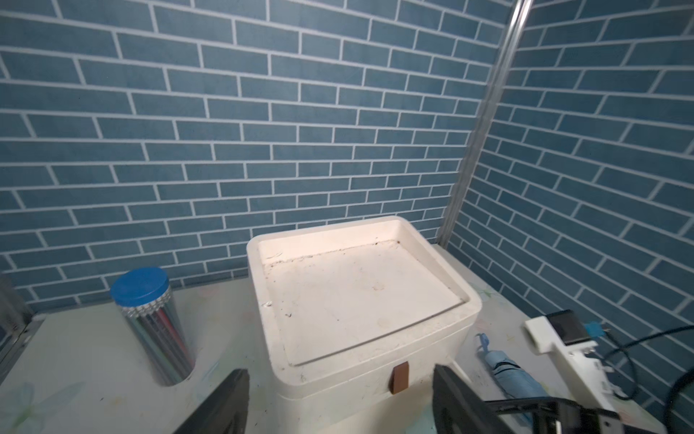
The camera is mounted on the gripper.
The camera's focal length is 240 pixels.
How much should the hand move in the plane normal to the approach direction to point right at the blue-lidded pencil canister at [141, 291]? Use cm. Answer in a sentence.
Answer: Shift 28 cm left and 13 cm down.
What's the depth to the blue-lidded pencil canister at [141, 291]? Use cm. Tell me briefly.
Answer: About 34 cm from the camera.
